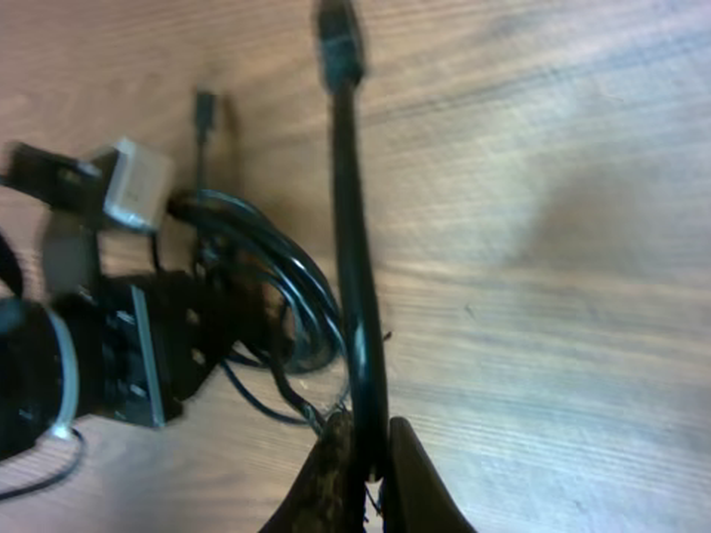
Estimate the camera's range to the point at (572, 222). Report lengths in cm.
22.5
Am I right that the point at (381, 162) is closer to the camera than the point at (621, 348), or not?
no
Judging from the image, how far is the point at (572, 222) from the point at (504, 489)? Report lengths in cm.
15.4
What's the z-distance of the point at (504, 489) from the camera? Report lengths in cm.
26.6
